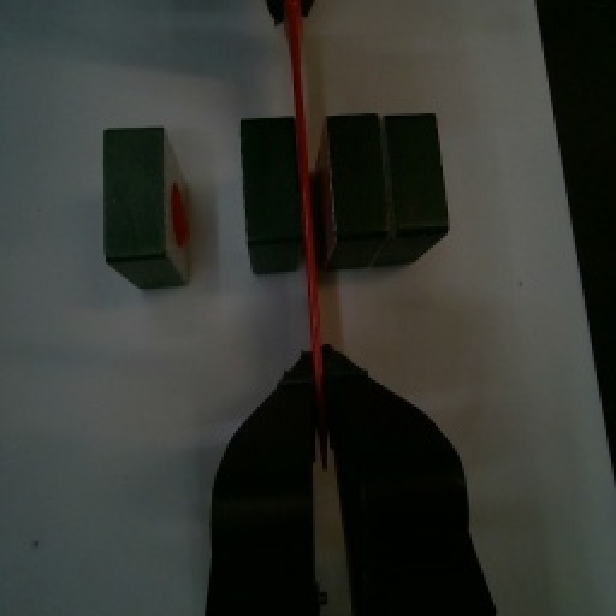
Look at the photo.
### Who's closer to the camera, point (114,506) or point (215,27)?
Point (114,506) is nearer.

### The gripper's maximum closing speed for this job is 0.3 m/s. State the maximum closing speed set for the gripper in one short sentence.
The maximum closing speed is 0.3 m/s.

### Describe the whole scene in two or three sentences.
In dim light, dark green blocks stand in a row on a pale, whitish surface. A thin red strip runs lengthwise down the middle of the view, passing by the blocks and reaching the black gripper jaws at the bottom. A dark area is visible beyond the surface's edge on the right.

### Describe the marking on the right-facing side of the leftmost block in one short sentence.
It has a rounded red mark on a pale face.

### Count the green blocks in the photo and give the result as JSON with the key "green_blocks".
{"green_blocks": 4}

